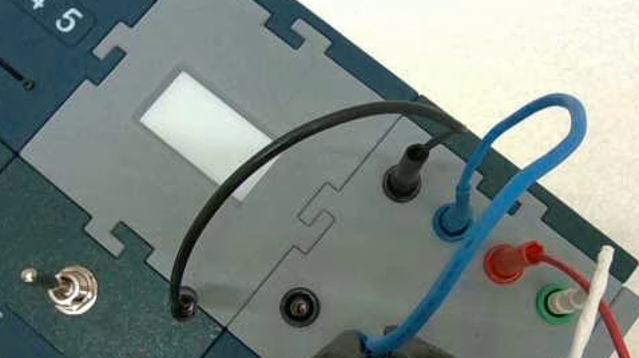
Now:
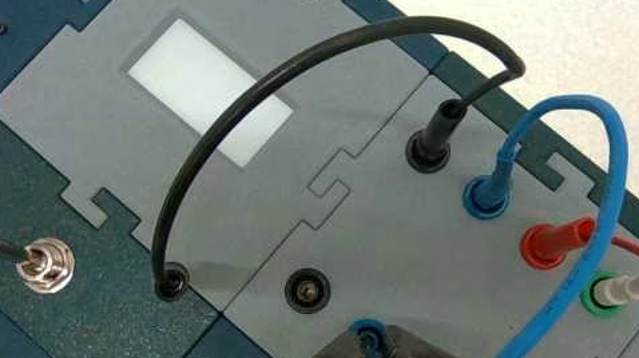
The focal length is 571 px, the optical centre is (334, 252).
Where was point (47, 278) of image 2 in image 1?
[74, 301]
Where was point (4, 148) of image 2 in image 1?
[34, 189]
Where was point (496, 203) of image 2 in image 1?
[461, 227]
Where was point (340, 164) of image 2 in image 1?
[325, 197]
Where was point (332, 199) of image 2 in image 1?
[319, 227]
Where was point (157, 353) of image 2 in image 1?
out of view
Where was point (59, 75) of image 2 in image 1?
[80, 124]
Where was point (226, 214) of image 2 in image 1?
[228, 242]
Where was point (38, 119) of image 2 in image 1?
[62, 163]
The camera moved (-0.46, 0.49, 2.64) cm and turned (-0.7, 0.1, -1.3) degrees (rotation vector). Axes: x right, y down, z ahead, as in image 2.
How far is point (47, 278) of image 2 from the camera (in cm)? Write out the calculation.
Match in image 1: (74, 301)
Lens distortion: small
With the camera's turn undone = (74, 301) rotated by (0.7, -0.1, 1.3) degrees = (72, 288)
Disparity in x = 72 - 47 = 25 px
Pixels from centre = 72 - 334 = -262 px
Depth = (focal length × move right - pixels from centre × move ahead) / disparity = (571 × (-0.46) - (-262) × 2.64) / 25 = (-262.66 - (-691.68)) / 25 = 429.02 / 25 = 17.2 cm
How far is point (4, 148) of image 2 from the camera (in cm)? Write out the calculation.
Match in image 1: (34, 189)
Lens distortion: small
With the camera's turn undone = (34, 189) rotated by (0.7, -0.1, 1.3) degrees = (34, 175)
Disparity in x = 34 - 4 = 30 px
Pixels from centre = 34 - 334 = -300 px
Depth = (focal length × move right - pixels from centre × move ahead) / disparity = (571 × (-0.46) - (-300) × 2.64) / 30 = (-262.66 - (-792)) / 30 = 529.34 / 30 = 17.6 cm
